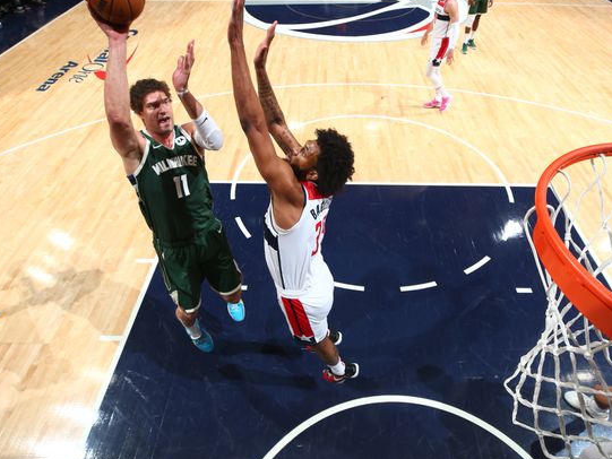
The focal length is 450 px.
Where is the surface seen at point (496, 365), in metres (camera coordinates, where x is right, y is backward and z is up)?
(1.52, -3.59, -1.09)

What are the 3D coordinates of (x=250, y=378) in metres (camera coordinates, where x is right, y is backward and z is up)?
(-0.43, -3.56, -1.16)

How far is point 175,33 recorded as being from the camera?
31.1ft

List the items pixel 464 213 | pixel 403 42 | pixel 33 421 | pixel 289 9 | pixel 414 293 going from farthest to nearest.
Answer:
pixel 289 9
pixel 403 42
pixel 464 213
pixel 414 293
pixel 33 421

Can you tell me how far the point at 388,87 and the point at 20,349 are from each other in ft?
20.3

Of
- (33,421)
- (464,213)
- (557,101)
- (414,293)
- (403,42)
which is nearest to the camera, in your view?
(33,421)

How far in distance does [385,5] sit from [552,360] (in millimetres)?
9639

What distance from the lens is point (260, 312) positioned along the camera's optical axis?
4.01 meters

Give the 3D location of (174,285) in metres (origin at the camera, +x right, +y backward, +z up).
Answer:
(-0.93, -3.23, -0.39)

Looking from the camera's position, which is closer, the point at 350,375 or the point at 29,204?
the point at 350,375

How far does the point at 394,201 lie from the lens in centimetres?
512

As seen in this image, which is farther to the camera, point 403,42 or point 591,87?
point 403,42

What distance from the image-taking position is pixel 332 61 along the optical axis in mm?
8244

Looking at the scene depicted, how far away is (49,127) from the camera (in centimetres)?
661

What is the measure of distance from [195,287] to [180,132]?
1.12 m

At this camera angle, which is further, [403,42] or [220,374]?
[403,42]

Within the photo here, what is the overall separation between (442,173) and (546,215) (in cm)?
355

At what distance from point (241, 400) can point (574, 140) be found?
5.60 m

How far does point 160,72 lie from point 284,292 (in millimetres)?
6517

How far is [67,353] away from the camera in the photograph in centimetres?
380

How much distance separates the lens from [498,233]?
4693 millimetres

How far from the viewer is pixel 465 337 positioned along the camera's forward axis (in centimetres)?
378

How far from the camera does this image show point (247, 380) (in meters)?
3.54
